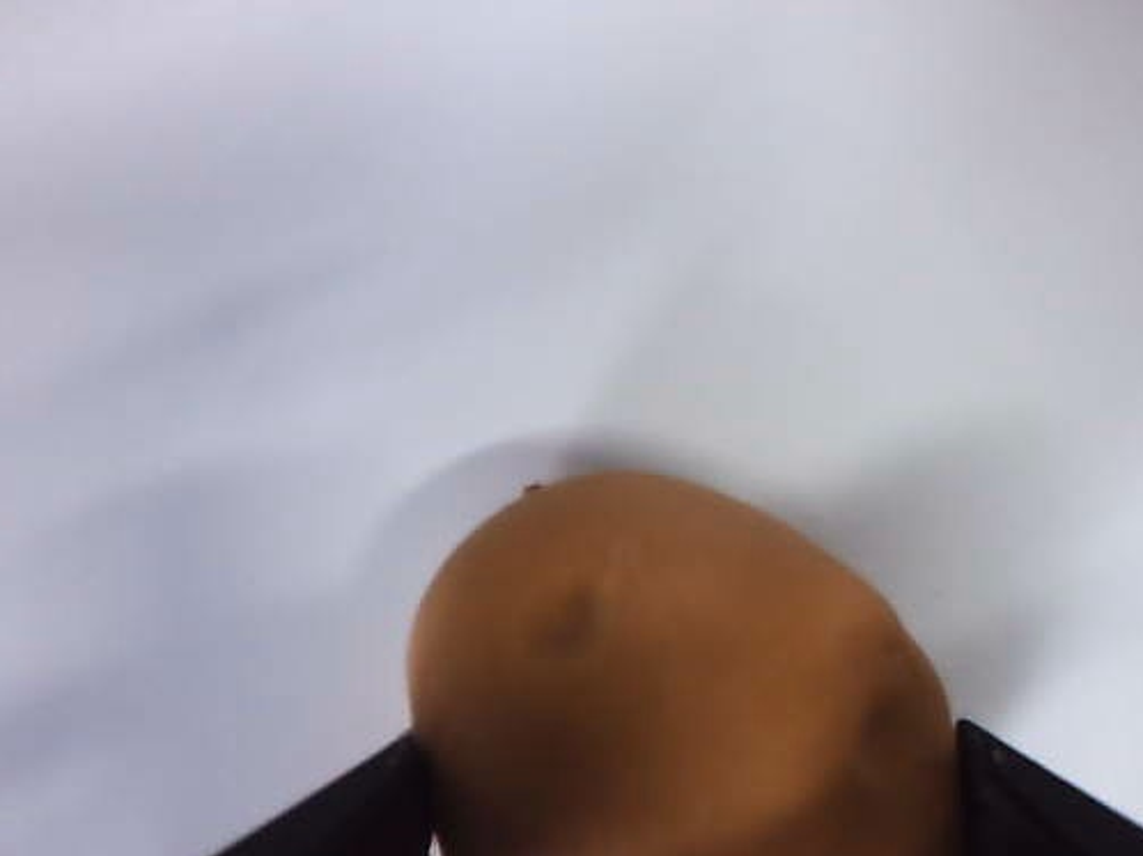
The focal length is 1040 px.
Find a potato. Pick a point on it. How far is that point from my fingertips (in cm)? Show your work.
Where the fingertips would meet: pixel (693, 760), depth ~ 13.3 cm
Potato: pixel (685, 726), depth ~ 10.7 cm
Forward = object depth - fingertip depth = 10.7 - 13.3 = -2.6 cm
Right of the fingertips ~ -0.1 cm
Down from the fingertips ~ -0.9 cm
Total distance = sqrt(forward**2 + right**2 + down**2) = sqrt((-2.6)**2 + (-0.1)**2 + (-0.9)**2) = 2.8 cm
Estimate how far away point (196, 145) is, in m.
0.169
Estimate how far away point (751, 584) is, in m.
0.119
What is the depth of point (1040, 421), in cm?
18.5
